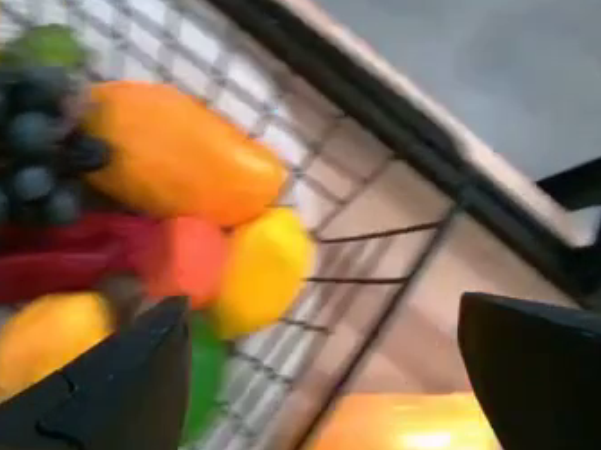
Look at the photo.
(1) Relative to the orange mango, is steering to the right a move toward or away from it?
Solution: Away from.
(2) Which side of centre would the red chilli appear on in a copy of this photo wrongly mirrored left-to-right once, left or right?
Solution: Right.
(3) Shifting the gripper to the camera's right: is that moving closer to the orange mango?
Solution: No.
(4) If this photo were placed immediately to the right of another photo, would the red chilli be closer to the join than to this photo's outer edge?
Solution: Yes.
(5) If your eyes travel up the frame, which of the orange mango or the red chilli is the final one they meet?
Solution: The orange mango.
(6) Picture a shutter sliding down over the image from the top. Which gets covered first: the red chilli or the orange mango?
Solution: The orange mango.
